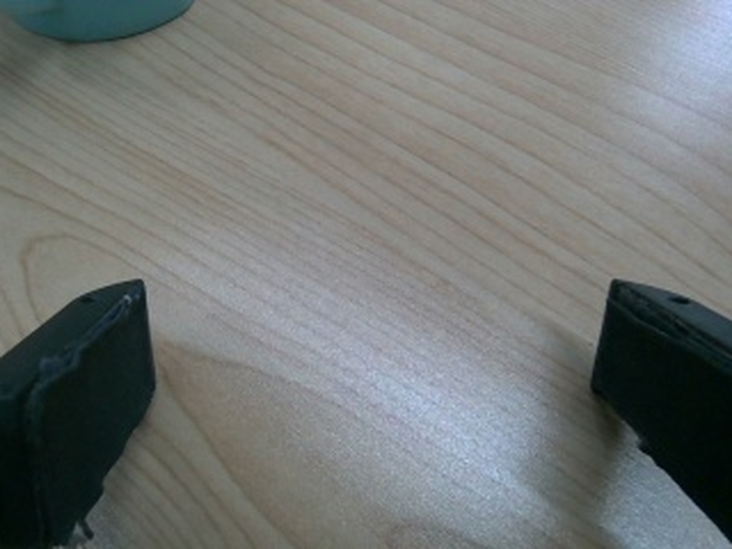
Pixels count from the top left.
Please give distance of pixel (511, 138) from pixel (266, 232). I need it in centimetres. Number only.
Answer:
6.8
Between pixel (410, 156) and pixel (662, 245), what's the distance, in centimetres? Number only.
Answer:
6.2
What distance separates pixel (447, 104) from pixel (229, 44), in centimetres? Number only.
Answer:
6.6
As seen in the photo, which lies farther from the camera: pixel (229, 44) or pixel (316, 316)?
Answer:
pixel (229, 44)
So how far away from us is pixel (266, 232) in this picture, in centimetres? Number only.
Answer:
11.5
So is pixel (511, 138) further from the camera than 6.5 cm, would you say?
Answer:
yes
What depth would a depth sensor at the camera report for pixel (410, 156), in centimetres? Number only.
Answer:
12.8
